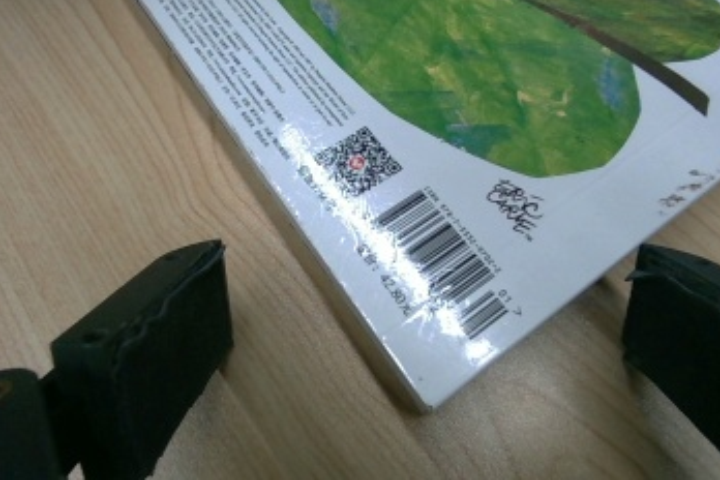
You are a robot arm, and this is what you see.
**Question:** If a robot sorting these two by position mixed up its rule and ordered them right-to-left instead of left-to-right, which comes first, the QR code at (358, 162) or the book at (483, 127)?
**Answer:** The book.

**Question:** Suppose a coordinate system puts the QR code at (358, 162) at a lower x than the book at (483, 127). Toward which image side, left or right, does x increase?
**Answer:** Right.

